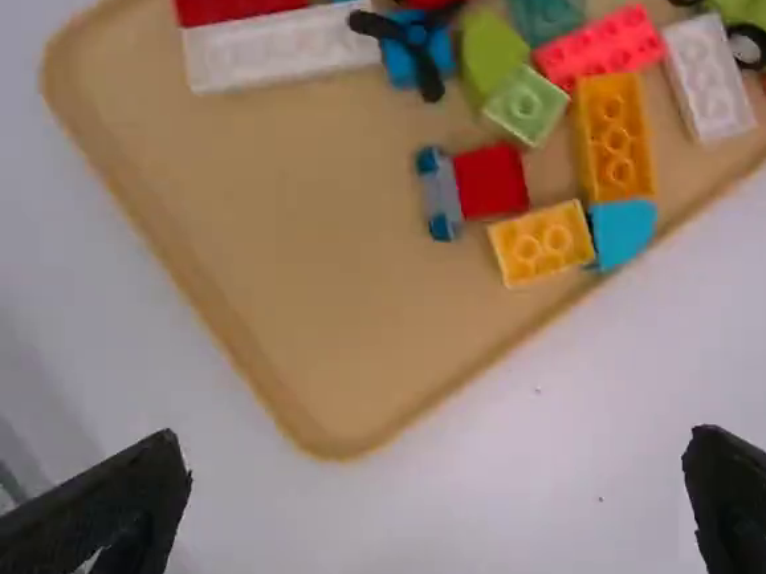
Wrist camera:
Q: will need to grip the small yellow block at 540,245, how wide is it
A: 3.5 cm
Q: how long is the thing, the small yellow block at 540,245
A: 4.9 cm
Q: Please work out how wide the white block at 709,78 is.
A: 3.5 cm
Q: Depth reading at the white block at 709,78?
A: 27.5 cm
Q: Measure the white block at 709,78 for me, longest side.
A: 6.6 cm
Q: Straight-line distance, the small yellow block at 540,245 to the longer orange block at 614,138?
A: 6.8 cm
